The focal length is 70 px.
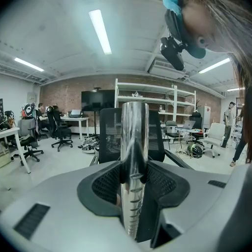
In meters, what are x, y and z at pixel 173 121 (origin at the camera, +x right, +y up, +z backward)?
(1.626, 0.144, -2.272)

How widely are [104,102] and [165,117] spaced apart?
2597 millimetres

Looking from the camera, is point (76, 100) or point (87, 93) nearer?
point (87, 93)

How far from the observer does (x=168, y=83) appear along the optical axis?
9.486 ft

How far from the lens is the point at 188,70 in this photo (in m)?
2.176

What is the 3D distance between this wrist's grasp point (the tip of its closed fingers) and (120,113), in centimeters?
50.5

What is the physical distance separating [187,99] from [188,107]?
1.394 feet

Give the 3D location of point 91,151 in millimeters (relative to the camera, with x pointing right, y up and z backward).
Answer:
(-863, -636, -1733)

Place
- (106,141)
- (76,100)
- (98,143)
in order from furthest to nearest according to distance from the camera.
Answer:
1. (76,100)
2. (98,143)
3. (106,141)

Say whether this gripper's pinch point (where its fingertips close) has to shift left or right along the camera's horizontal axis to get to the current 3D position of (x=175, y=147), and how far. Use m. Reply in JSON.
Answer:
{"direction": "right", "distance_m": 1.489}

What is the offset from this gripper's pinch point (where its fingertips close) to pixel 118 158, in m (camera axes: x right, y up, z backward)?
(-0.068, -0.167, -0.370)

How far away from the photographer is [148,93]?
116.42 inches

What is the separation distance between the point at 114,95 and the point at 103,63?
1.639 m

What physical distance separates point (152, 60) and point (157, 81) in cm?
106.9

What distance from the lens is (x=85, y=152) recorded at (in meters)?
1.792

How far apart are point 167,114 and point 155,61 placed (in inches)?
85.64

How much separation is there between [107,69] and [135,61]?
1282 mm

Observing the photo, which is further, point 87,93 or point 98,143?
point 87,93

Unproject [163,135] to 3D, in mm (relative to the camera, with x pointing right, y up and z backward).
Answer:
(1478, -365, -2716)

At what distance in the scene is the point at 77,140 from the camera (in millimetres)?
2631

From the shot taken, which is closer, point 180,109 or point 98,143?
point 98,143

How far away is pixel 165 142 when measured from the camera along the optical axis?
95.84 inches

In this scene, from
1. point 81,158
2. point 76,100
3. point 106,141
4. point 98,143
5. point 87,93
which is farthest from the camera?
point 76,100

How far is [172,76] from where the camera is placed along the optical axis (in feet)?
8.607

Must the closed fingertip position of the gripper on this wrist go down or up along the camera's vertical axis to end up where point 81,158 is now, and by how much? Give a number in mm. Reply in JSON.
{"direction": "down", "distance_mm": 693}

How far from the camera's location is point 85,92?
2.558 m

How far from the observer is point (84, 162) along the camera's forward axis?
1.435m
